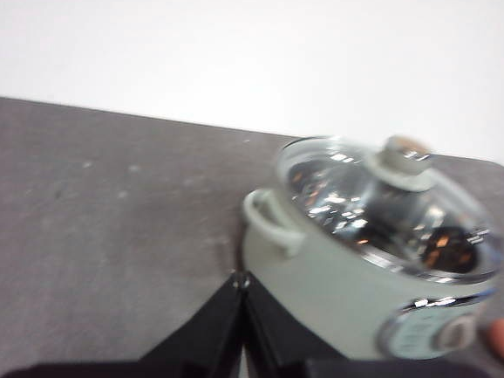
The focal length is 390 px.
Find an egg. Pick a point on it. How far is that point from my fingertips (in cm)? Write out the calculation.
Where the fingertips would meet: pixel (245, 300), depth ≈ 12.3 cm
Egg: pixel (501, 330), depth ≈ 45.5 cm
Ahead = object depth - fingertip depth = 45.5 - 12.3 = 33.2 cm
Right of the fingertips ≈ 29.7 cm
Down from the fingertips ≈ 11.4 cm
Total distance = sqrt(ahead^2 + right^2 + down^2) = sqrt(33.2^2 + 29.7^2 + 11.4^2) = 46.0 cm
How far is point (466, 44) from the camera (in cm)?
83.7
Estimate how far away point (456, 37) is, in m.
0.824
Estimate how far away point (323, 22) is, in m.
0.739
